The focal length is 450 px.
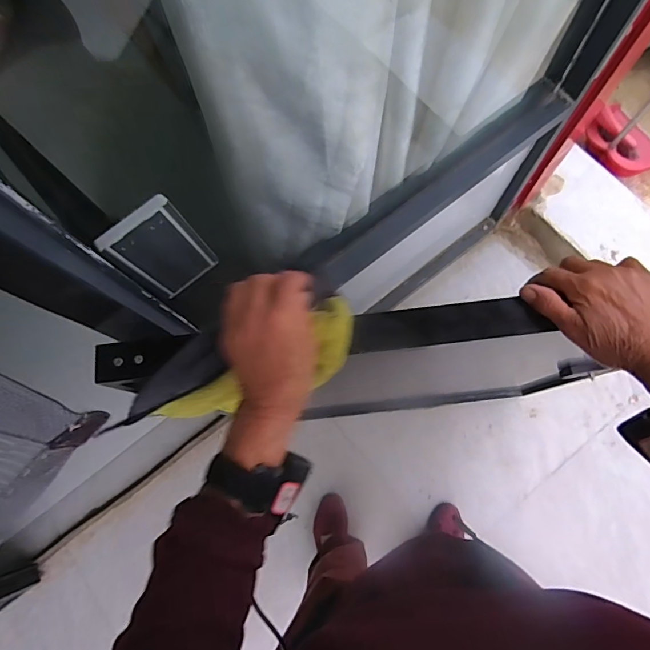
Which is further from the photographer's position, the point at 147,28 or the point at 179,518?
the point at 147,28

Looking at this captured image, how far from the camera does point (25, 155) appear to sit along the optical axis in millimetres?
960

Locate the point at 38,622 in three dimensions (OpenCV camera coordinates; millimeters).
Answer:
(-753, 782, 1180)

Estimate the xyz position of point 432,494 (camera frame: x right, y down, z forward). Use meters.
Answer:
(0.295, 0.465, 1.228)

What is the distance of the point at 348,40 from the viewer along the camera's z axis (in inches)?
17.41

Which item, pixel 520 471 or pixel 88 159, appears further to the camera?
pixel 88 159

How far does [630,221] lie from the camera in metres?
1.348

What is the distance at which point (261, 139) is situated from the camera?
0.575 m

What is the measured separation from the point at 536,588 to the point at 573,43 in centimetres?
89.8

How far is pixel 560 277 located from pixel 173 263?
1.369 feet

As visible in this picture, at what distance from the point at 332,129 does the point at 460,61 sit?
228 millimetres

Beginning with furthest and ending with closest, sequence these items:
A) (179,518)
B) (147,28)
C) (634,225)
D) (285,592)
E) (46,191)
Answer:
(634,225)
(285,592)
(46,191)
(147,28)
(179,518)

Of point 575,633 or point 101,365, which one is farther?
point 101,365

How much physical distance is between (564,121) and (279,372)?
952mm

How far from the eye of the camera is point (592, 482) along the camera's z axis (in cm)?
120.9

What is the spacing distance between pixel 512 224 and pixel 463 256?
7.70 inches

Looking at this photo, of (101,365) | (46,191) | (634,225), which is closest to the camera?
(101,365)

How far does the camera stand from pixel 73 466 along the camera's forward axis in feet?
3.998

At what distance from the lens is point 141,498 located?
4.205ft

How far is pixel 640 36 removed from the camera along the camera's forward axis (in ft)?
2.581

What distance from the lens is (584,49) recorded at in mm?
814

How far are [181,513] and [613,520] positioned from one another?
1.264 m

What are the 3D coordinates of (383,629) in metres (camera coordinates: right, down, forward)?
(0.038, 0.197, 0.291)
